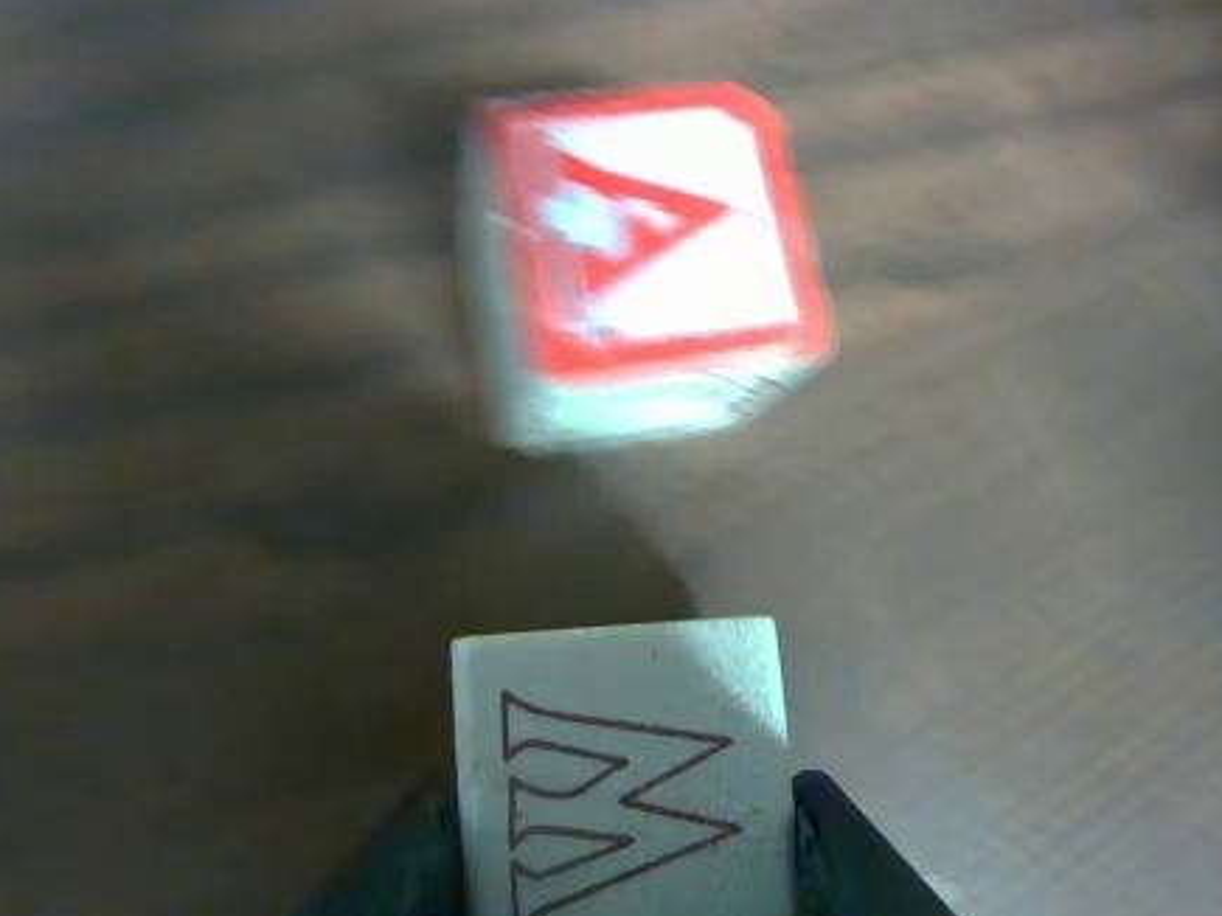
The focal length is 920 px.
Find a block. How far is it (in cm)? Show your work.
Location: (622, 720)
Edges: (462, 819), (790, 794)
Span in pixels = √((790 - 462)² + (819 - 794)²) = 329 px
Real span ≈ 3.0 cm
Distance = focal length × real span / span in pixels = 920 × 3.0 / 329 = 8.4 cm
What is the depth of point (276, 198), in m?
0.114
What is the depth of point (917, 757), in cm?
12.1
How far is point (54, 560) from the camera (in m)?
0.102
